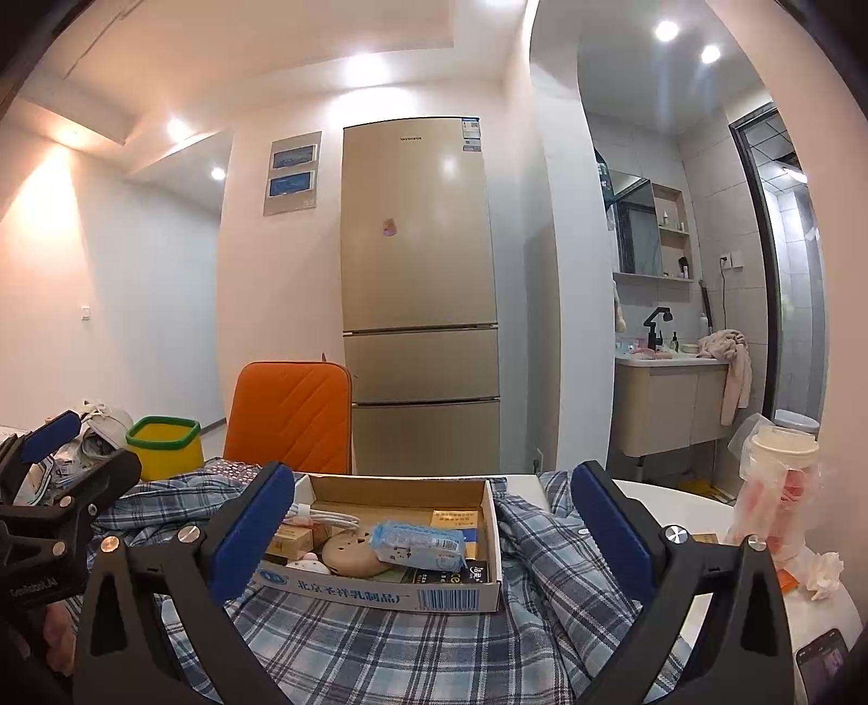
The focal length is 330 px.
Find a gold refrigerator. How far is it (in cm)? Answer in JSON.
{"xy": [417, 265], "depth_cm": 107.2}
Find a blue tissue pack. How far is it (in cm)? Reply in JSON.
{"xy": [402, 544], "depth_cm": 25.7}
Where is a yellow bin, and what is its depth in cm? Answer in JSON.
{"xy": [167, 444], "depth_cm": 38.3}
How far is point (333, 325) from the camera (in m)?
1.603
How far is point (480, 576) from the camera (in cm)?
24.3
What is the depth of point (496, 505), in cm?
36.5
